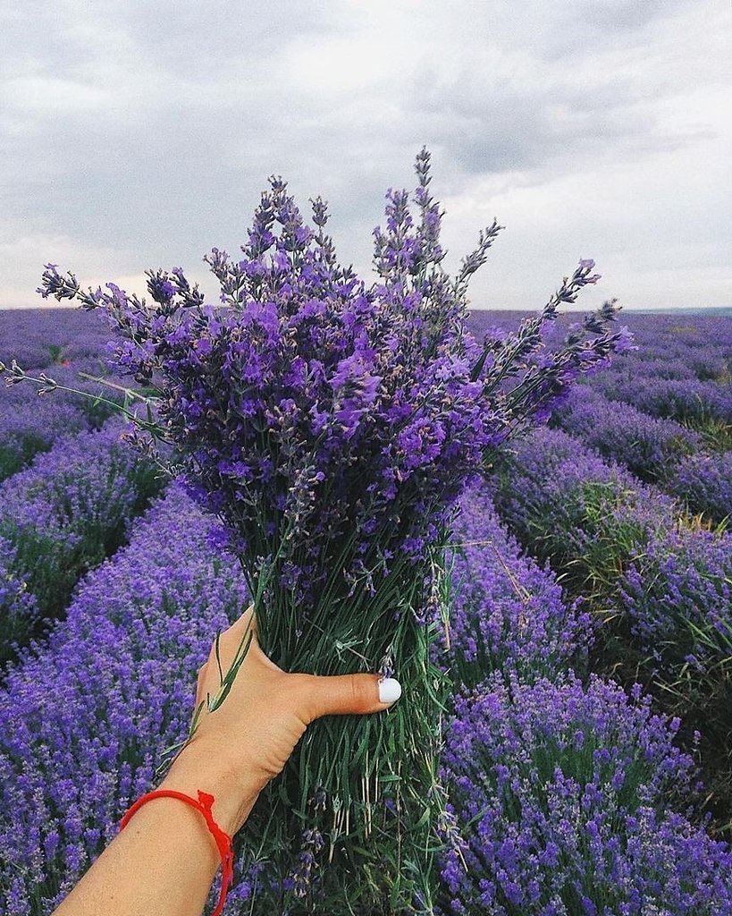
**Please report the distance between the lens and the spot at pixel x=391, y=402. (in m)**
About 0.609 m.

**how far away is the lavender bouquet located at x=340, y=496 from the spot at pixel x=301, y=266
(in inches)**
About 5.8 in.

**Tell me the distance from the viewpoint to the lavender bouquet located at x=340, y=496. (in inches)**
About 24.9 in.

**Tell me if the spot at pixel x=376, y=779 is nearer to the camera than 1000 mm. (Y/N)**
Y.

